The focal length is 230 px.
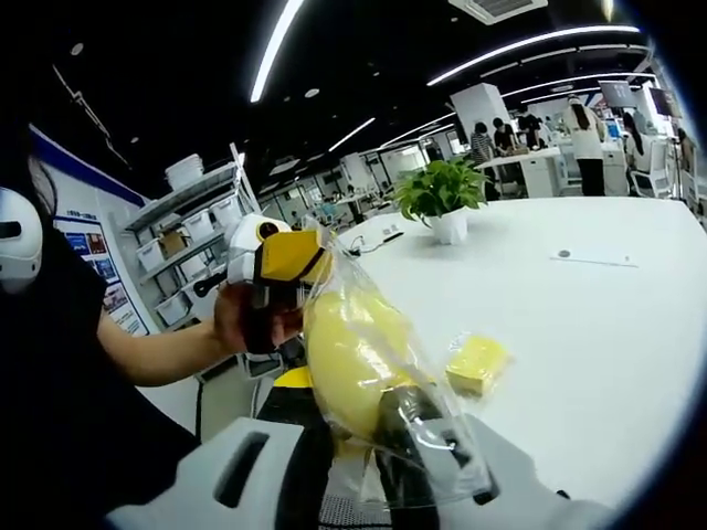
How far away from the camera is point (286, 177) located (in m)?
5.39

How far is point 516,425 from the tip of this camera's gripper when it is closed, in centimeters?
27.8

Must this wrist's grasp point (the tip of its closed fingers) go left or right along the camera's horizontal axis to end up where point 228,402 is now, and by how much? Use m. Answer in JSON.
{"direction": "left", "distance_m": 1.109}

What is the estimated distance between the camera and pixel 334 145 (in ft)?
18.12

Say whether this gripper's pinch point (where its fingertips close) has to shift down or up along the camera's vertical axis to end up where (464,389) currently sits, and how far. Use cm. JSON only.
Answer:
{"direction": "down", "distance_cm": 15.3}

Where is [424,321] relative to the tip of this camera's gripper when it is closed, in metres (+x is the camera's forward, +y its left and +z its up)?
(0.387, -0.150, -0.088)

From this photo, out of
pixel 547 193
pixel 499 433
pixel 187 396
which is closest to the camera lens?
pixel 499 433

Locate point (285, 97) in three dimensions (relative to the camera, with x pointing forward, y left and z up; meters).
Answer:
(2.688, 1.028, 2.392)

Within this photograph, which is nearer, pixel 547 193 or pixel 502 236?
pixel 502 236

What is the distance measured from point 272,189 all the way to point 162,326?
4.41 m

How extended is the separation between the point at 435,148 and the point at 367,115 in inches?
74.75

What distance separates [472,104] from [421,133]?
1.61 metres

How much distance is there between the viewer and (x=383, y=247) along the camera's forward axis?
3.790ft

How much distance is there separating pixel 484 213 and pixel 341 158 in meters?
5.50

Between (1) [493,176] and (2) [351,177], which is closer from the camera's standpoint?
(1) [493,176]

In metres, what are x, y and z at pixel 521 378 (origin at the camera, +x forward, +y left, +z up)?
(0.262, -0.261, -0.185)

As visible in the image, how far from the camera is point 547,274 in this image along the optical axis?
430mm

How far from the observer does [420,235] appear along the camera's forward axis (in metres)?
1.09

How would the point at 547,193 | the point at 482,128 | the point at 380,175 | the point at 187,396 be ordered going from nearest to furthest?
the point at 187,396
the point at 547,193
the point at 482,128
the point at 380,175

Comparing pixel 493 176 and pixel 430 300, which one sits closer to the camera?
pixel 430 300

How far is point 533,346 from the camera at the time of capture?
0.30 m

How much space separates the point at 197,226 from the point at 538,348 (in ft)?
7.80

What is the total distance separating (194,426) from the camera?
1.20 m

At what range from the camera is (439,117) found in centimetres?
499.6

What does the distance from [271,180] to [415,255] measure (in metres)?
5.32

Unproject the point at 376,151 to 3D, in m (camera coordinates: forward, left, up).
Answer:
(5.399, -0.512, 2.743)

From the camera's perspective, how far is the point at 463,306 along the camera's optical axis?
0.50m
